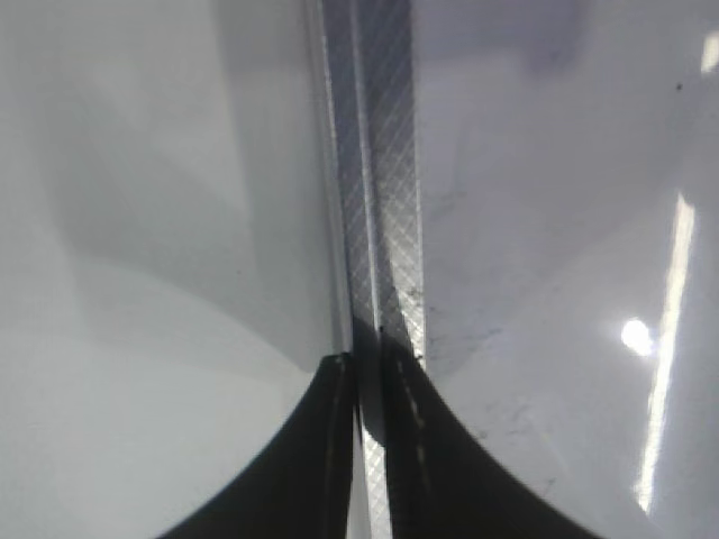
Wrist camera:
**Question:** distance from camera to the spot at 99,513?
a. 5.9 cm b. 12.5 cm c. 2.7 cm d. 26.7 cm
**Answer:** b

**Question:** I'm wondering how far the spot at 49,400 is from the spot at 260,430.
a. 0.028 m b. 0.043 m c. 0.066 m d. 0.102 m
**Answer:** b

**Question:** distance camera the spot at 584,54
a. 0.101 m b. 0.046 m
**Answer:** a

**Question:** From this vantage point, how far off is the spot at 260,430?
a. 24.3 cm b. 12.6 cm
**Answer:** b

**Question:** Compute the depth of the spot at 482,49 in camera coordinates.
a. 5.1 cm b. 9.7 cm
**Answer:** b

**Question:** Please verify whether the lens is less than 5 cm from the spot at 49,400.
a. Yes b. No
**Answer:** b

